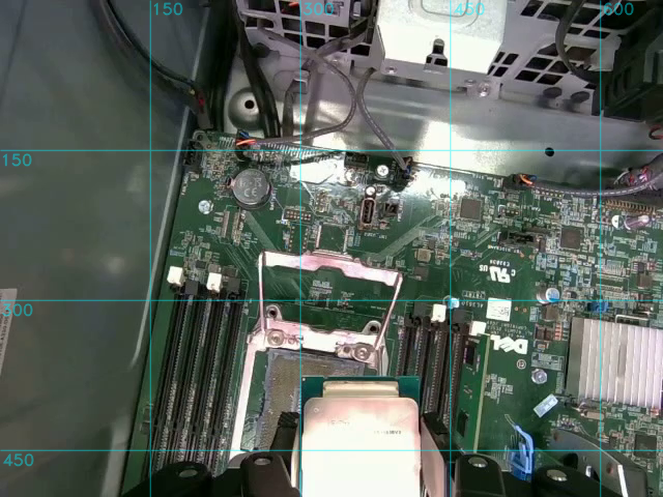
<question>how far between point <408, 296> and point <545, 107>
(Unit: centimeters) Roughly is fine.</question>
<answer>15 cm</answer>
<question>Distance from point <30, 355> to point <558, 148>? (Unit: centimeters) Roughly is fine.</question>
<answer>28 cm</answer>
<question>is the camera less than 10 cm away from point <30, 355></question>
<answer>no</answer>
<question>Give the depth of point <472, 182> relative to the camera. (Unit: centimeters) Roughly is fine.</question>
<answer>23 cm</answer>
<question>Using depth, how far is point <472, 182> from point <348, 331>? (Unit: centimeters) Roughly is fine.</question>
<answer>11 cm</answer>
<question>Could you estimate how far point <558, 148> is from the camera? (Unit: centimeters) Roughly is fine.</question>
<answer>25 cm</answer>
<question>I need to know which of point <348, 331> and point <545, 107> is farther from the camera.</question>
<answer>point <545, 107></answer>
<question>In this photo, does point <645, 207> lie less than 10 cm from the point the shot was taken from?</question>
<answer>no</answer>
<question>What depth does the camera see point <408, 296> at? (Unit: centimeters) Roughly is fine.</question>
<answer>22 cm</answer>
